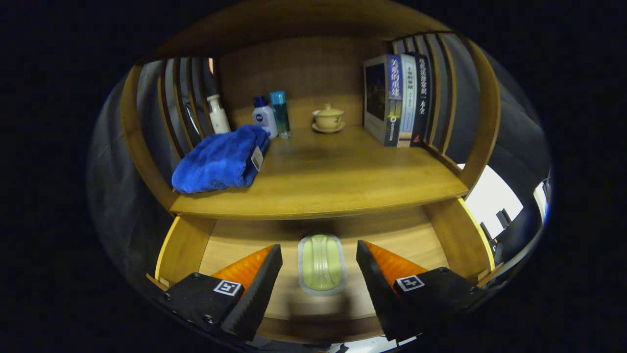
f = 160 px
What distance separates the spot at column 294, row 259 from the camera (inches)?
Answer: 10.2 in.
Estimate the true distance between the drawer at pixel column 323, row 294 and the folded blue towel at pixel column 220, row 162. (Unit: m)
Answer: 0.294 m.
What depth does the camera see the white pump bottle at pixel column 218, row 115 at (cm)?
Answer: 33.3 cm.
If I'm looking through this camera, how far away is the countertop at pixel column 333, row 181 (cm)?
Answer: 24.7 cm.
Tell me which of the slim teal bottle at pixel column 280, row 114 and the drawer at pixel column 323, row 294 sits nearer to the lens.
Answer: The drawer.
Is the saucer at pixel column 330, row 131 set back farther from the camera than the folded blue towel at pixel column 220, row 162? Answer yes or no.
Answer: Yes.
